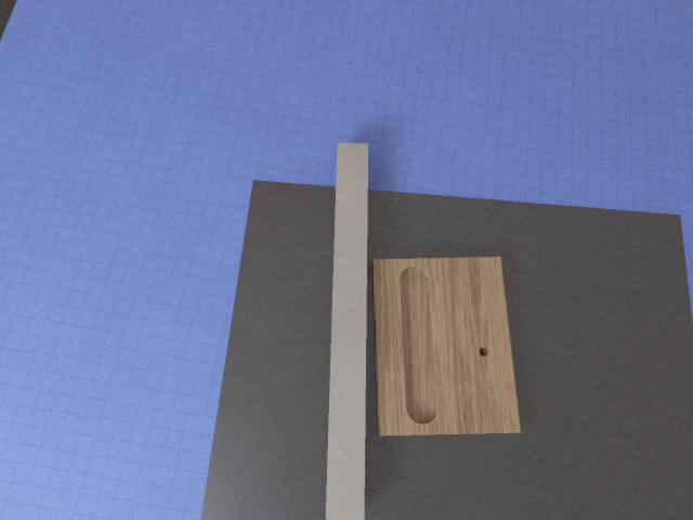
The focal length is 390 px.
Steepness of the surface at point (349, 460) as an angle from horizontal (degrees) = 0
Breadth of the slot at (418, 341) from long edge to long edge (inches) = 0.9
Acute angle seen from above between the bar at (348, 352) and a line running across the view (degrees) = 89
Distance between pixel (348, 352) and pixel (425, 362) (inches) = 2.3
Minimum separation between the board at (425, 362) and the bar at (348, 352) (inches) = 0.2
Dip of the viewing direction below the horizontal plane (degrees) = 77
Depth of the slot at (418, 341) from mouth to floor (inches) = 0.2
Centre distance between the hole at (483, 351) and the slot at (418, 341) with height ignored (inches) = 1.8
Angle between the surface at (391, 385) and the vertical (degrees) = 90
